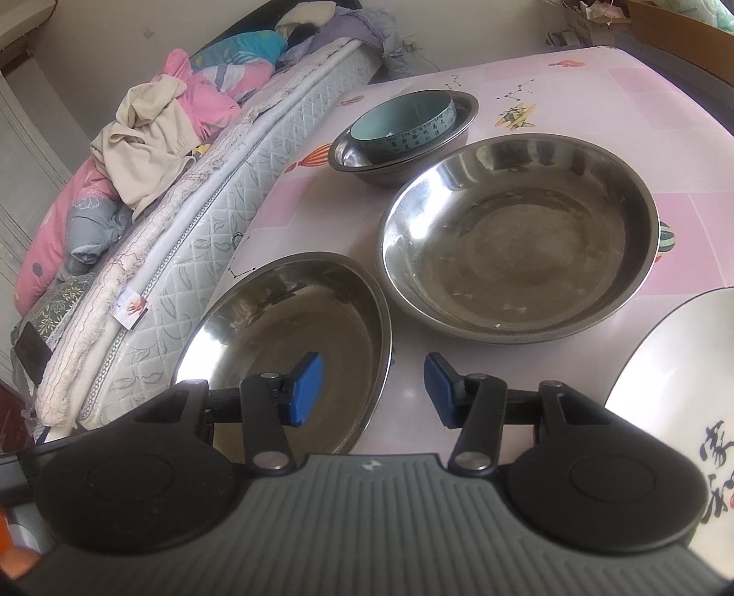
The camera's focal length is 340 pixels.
[request] Could you figure out which of the spot at pixel (488, 517) and the steel bowl located at (395, 165) is farther away? Answer in a sentence.
[reply] From the camera's viewpoint, the farther of the spot at pixel (488, 517) and the steel bowl located at (395, 165) is the steel bowl located at (395, 165).
[request] Find the distance between the table located at (597, 92) and the camera. A rough figure will do. Answer in a sentence.
[reply] The camera is separated from the table located at (597, 92) by 315 millimetres.
[request] Which is closer: the spot at pixel (255, 353), the spot at pixel (166, 401)? Answer in a sentence.
[reply] Measured from the camera, the closer of the spot at pixel (255, 353) and the spot at pixel (166, 401) is the spot at pixel (166, 401).
